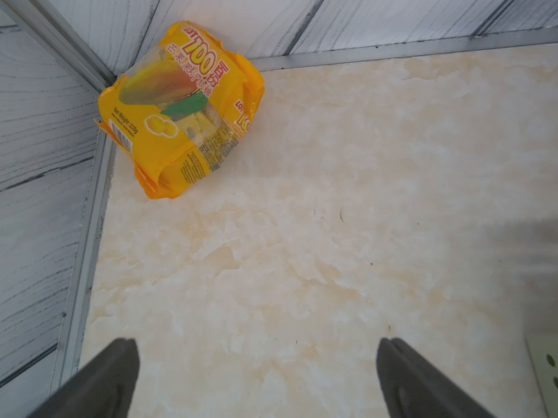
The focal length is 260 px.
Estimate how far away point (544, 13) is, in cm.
29.0
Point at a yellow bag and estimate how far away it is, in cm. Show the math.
Pixel: (178, 109)
Edges: (131, 158), (239, 55)
Size in pixels = sqrt((239 - 131)^2 + (158 - 55)^2) = 149 px
Actual size ≈ 15.7 cm
Distance = focal length * actual size / size in pixels = 260 * 15.7 / 149 = 27.4 cm
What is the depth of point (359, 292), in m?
0.257
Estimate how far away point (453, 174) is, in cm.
27.2
